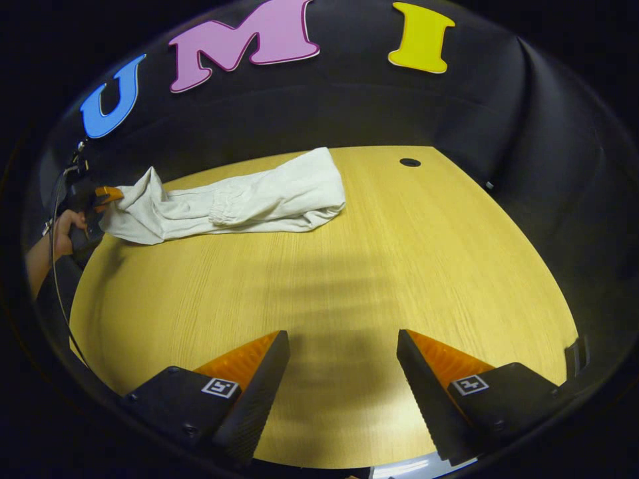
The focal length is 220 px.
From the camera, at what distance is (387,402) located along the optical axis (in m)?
0.151

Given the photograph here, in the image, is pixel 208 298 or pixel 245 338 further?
pixel 208 298

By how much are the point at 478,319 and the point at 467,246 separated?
0.139 metres

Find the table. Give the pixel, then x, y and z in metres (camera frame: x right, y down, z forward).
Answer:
(380, 280), at (0.080, 0.061, 0.269)

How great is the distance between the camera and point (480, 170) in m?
0.539

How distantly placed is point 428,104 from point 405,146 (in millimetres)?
187

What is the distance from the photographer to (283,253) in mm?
327

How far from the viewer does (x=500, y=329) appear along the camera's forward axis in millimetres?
174

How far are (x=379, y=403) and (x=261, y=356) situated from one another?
154 millimetres

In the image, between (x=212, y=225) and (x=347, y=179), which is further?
(x=347, y=179)

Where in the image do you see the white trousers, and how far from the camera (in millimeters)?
(226, 202), 365 millimeters

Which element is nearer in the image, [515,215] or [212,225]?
[212,225]

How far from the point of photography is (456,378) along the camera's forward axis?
6.6cm

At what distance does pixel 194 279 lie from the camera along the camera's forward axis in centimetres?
30.6

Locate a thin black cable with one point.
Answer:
[52,264]

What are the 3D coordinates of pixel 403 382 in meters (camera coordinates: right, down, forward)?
(0.084, 0.173, 0.164)

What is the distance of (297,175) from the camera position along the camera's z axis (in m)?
0.394

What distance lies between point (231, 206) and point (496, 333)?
46.8 cm

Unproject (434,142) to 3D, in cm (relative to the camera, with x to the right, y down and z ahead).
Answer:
(36.4, -36.3, 55.2)

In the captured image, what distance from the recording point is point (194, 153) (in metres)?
0.533
